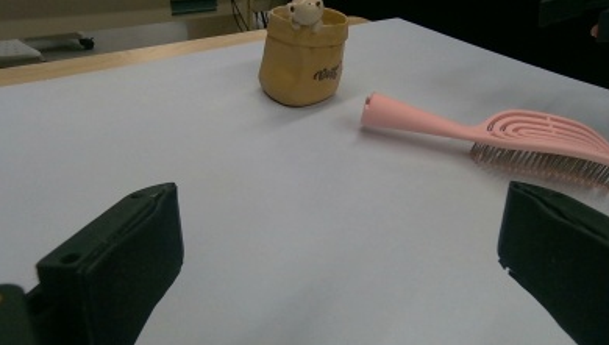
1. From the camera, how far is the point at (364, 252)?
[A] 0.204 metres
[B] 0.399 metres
A
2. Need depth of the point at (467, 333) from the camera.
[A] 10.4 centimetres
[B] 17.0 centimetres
B
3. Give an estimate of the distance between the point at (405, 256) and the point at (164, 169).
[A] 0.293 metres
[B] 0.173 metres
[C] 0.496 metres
B
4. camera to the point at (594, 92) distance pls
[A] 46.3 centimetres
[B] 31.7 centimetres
A
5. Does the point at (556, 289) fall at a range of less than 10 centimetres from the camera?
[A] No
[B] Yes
B
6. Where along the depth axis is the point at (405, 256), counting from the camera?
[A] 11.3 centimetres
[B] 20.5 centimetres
B
